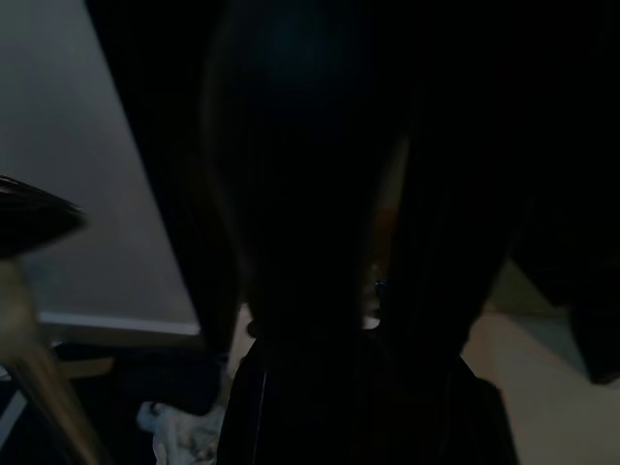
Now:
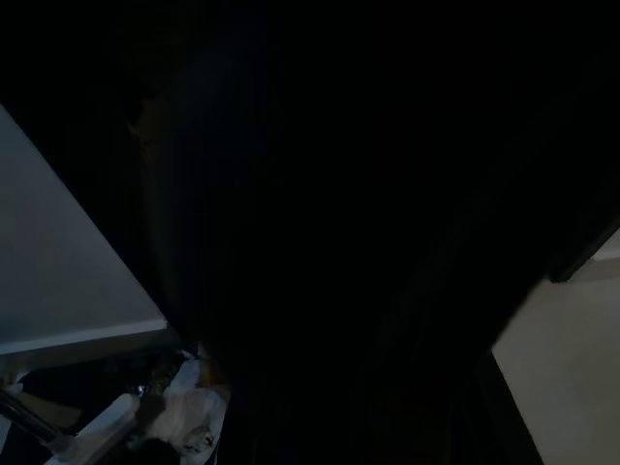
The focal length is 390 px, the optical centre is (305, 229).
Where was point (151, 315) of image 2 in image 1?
[188, 319]
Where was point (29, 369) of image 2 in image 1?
[61, 340]
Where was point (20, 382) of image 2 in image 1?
[55, 351]
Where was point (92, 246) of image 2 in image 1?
[156, 248]
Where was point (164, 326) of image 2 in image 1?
[196, 333]
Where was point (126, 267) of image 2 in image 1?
[179, 272]
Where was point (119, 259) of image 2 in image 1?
[176, 263]
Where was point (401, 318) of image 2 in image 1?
out of view
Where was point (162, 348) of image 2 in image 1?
[189, 351]
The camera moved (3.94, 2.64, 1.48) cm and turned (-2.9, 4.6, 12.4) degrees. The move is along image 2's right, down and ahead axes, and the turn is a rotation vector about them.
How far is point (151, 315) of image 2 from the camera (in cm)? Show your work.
Same point in image 1: (188, 319)
Lens distortion: small
Corrected for the turn = (188, 319) rotated by (2.9, -4.6, -12.4) degrees = (175, 327)
Shift in x = 175 − 151 = 24 px
Pixels from centre = 175 − 305 = -130 px
Depth = (focal length × move right − pixels from centre × move ahead) ÷ shift = (390 × 3.94 − (-130) × 1.48) ÷ 24 = (1536.6 − (-192.4)) ÷ 24 = 1729 ÷ 24 = 72.0 cm
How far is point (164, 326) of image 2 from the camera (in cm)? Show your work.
Same point in image 1: (196, 333)
Lens distortion: small
Corrected for the turn = (196, 333) rotated by (2.9, -4.6, -12.4) degrees = (187, 339)
Shift in x = 187 − 164 = 23 px
Pixels from centre = 187 − 305 = -118 px
Depth = (focal length × move right − pixels from centre × move ahead) ÷ shift = (390 × 3.94 − (-118) × 1.48) ÷ 23 = (1536.6 − (-174.64)) ÷ 23 = 1711.24 ÷ 23 = 74.4 cm
